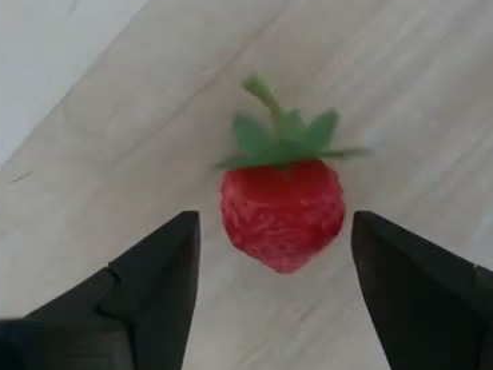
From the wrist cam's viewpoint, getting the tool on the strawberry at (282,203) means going up.
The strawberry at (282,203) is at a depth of ten centimetres.
